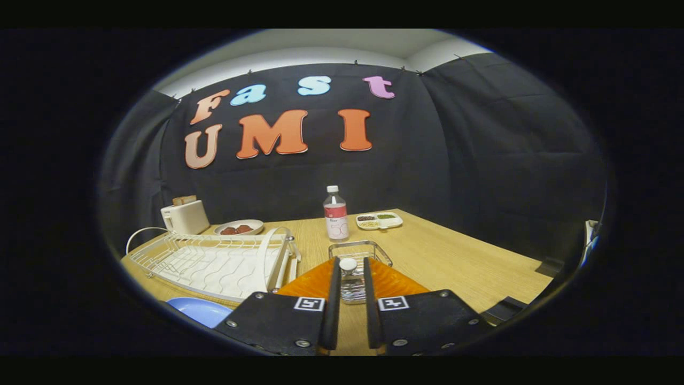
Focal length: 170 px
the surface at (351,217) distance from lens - 67 centimetres.
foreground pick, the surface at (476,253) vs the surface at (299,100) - The surface at (476,253).
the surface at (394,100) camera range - 79 centimetres.
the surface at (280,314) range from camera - 6 centimetres.
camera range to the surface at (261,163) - 71 centimetres.
